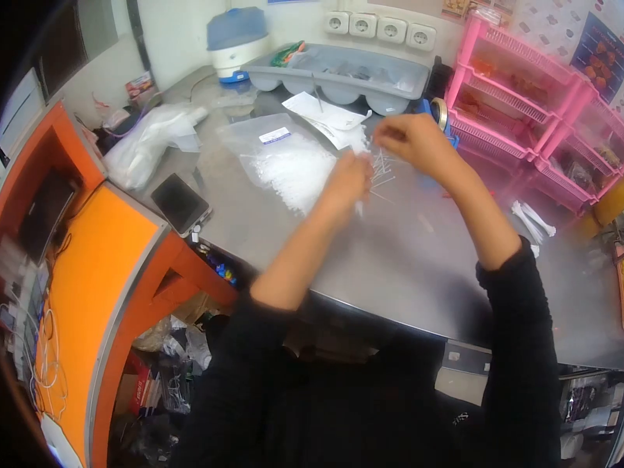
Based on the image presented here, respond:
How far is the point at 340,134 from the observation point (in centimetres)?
46.3

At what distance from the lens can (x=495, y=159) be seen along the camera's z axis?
49.6 centimetres

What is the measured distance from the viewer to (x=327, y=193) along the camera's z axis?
272mm

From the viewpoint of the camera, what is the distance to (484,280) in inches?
9.82

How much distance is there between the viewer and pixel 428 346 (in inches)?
24.26

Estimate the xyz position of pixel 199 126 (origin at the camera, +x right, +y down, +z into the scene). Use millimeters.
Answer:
(-315, -284, 550)

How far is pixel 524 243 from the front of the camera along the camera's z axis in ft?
0.672

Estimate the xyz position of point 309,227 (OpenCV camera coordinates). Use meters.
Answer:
(-0.003, -0.007, 0.267)

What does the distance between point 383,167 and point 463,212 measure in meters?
0.223

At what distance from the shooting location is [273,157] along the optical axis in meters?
0.444

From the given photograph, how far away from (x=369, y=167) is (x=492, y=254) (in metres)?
0.198

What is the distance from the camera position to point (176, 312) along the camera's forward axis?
751 millimetres

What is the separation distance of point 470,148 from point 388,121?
16.78 inches

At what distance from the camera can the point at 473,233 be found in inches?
9.29

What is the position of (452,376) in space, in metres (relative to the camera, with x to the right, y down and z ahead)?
(0.692, 0.745, 0.911)
